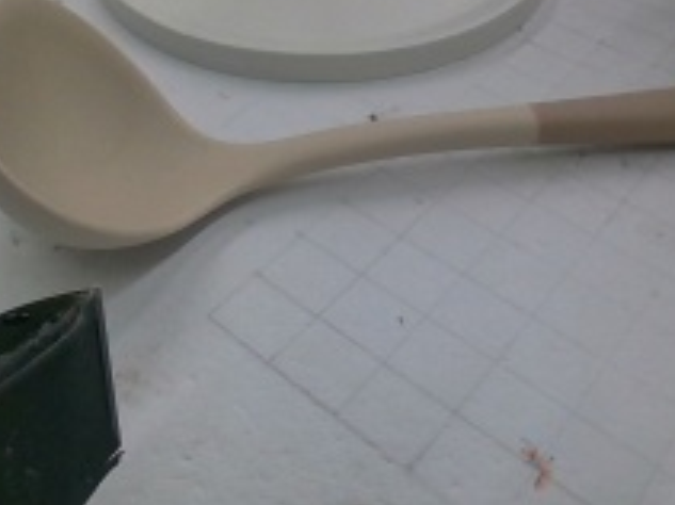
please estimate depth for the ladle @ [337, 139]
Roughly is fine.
About 0.23 m
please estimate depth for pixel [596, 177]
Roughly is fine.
About 0.23 m
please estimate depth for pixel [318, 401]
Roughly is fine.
About 0.18 m
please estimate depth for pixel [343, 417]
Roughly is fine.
About 0.18 m
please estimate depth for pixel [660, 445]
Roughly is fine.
About 0.17 m
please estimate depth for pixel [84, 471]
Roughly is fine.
About 0.08 m
